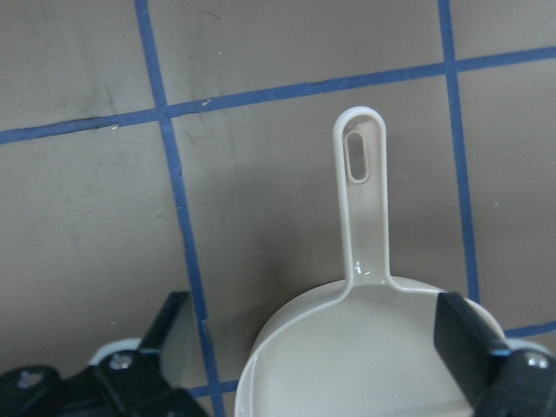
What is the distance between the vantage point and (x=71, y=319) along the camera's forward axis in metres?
0.334

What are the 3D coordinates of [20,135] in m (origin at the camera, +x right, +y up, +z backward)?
(-0.210, 0.057, -0.322)

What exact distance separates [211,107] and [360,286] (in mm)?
192

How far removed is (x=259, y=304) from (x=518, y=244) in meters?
0.227

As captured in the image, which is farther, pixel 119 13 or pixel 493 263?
pixel 493 263

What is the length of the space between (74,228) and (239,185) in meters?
0.139

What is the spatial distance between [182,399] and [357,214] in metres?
0.266

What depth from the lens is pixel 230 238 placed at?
0.333 m

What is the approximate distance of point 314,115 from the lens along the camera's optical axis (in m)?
0.326

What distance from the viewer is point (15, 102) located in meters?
0.320

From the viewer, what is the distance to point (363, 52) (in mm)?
323

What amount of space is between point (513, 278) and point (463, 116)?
0.146m

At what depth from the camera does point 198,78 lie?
320 mm

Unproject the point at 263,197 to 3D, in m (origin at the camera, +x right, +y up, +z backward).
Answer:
(-0.015, 0.008, -0.331)

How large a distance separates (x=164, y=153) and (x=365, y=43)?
184mm

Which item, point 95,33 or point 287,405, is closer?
point 95,33

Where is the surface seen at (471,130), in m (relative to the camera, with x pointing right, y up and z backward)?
(0.157, 0.063, -0.333)

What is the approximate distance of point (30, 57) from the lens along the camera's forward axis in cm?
31.7

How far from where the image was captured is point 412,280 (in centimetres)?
34.0

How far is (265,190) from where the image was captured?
1.084ft
